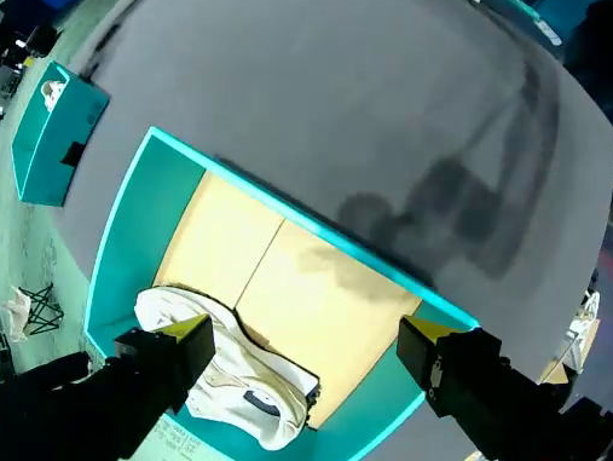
farther of the spot at 212,428 and the spot at 243,318:
the spot at 243,318
distance from camera to the spot at 484,177:
29.5 centimetres
the spot at 329,356 z-depth:
32.0 centimetres
range the spot at 221,329 to the spot at 107,161:
42.2 centimetres
viewer distance to the spot at 221,329:
30.0 centimetres
the spot at 335,358 camera range:
31.9 centimetres
the spot at 107,161 range from camera:
40.1 centimetres
the spot at 329,356 to the spot at 335,358 dist:
0.9 centimetres
